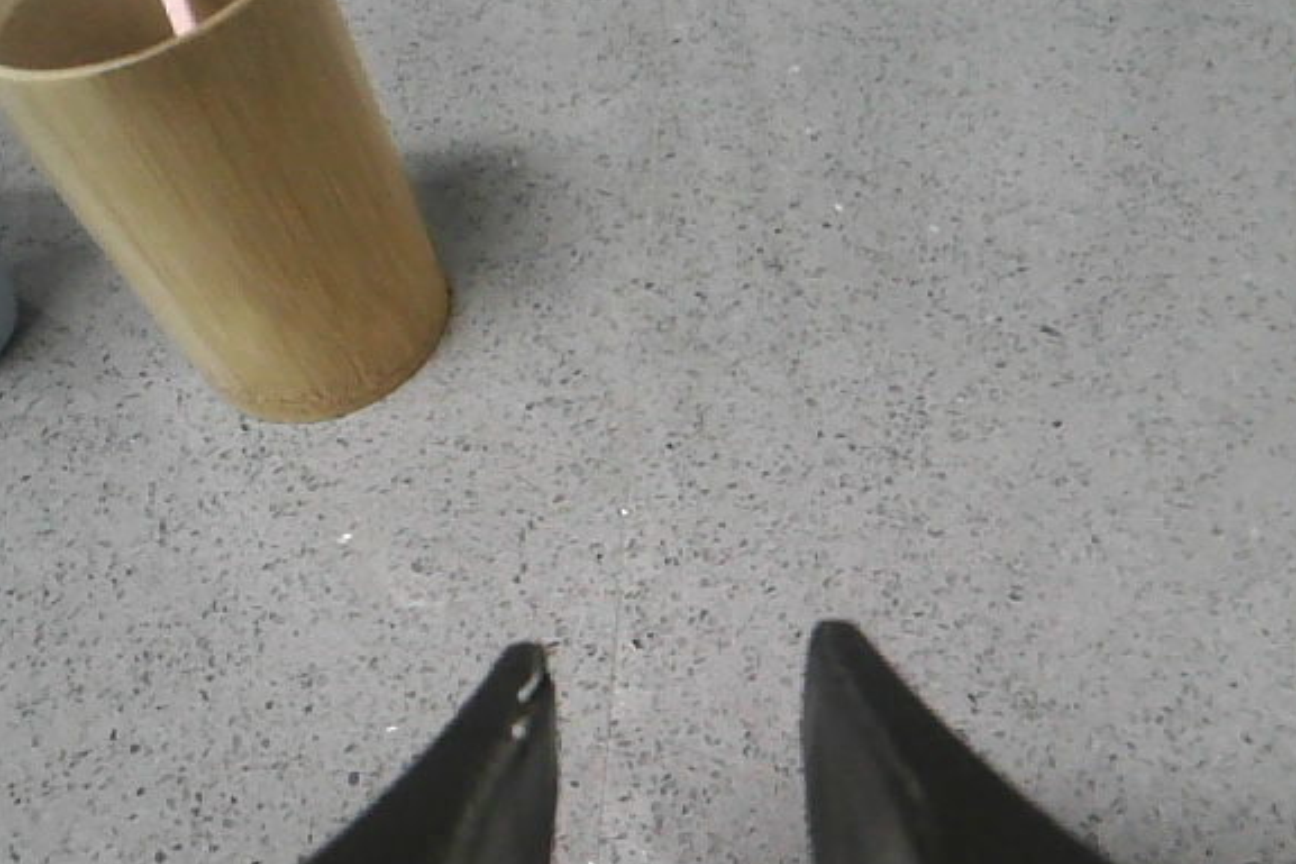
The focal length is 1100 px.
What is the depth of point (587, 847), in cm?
25.4
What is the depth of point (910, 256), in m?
0.35
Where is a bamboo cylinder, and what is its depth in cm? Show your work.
Pixel: (218, 171)
Edges: (72, 211), (372, 88)
Apparent size = sqrt((372 - 72)^2 + (211 - 88)^2) = 324 px
Actual size ≈ 7.6 cm
Depth = focal length * actual size / apparent size = 1100 * 7.6 / 324 = 25.8 cm
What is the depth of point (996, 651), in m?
0.27
